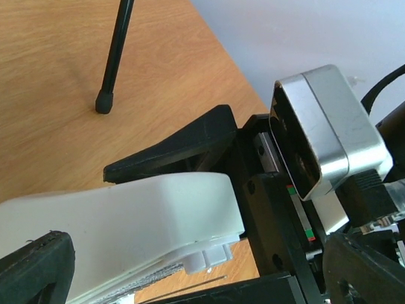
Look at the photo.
How far away from the viewer does the counter at x=27, y=51 sit?
The counter at x=27, y=51 has a depth from the camera of 29.8 centimetres.
Give me the depth of the point at x=207, y=141.
The camera sees the point at x=207, y=141 at a depth of 15.6 centimetres.
Estimate how far from the lens the point at x=68, y=172 is.
Along the camera's viewing axis, the point at x=68, y=172 is 27.8 centimetres out.
Estimate how far from the lens the point at x=1, y=301 is.
The picture puts the point at x=1, y=301 at a depth of 6.2 centimetres.
What's the range from the camera to the point at x=120, y=138?
The depth of the point at x=120, y=138 is 33.6 centimetres.
Depth check: which is nearer the camera, the point at x=12, y=287 or the point at x=304, y=151?
Between the point at x=304, y=151 and the point at x=12, y=287, the nearer to the camera turns out to be the point at x=12, y=287.
Using depth, how far is the counter at x=27, y=51 from the point at x=1, y=301?
distance from the counter at x=27, y=51 to the point at x=1, y=301 is roughly 30.7 centimetres
